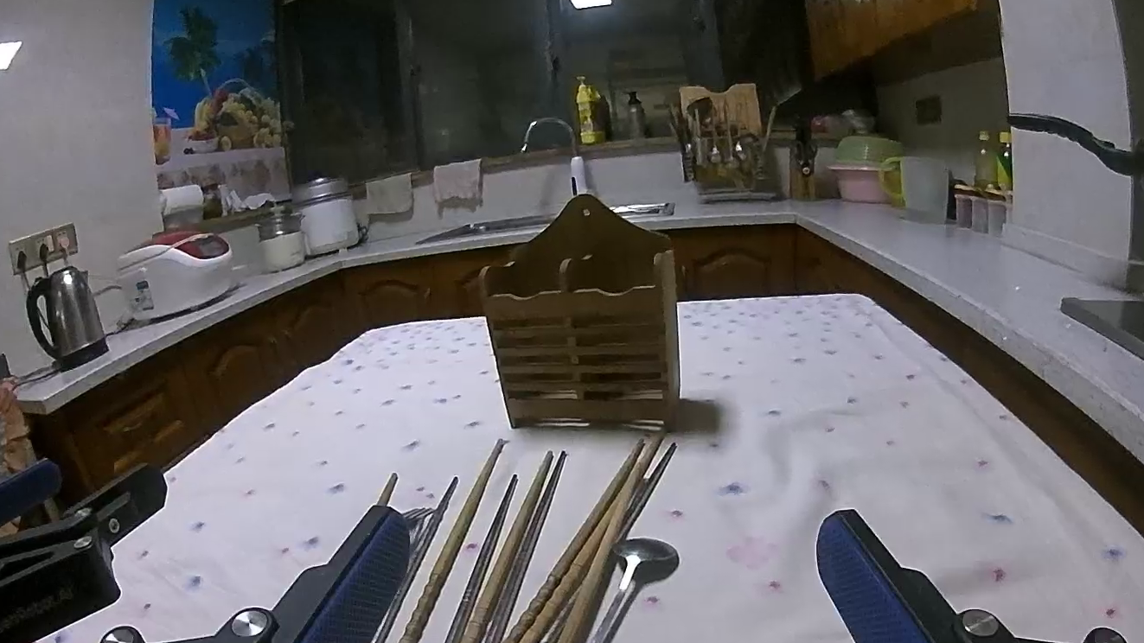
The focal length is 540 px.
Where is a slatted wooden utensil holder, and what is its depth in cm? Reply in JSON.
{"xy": [581, 305], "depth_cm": 39.6}
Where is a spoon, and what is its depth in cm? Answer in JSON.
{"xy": [648, 559], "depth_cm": 27.4}
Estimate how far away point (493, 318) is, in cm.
41.9
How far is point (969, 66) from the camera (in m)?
1.069
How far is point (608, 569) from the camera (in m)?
0.275
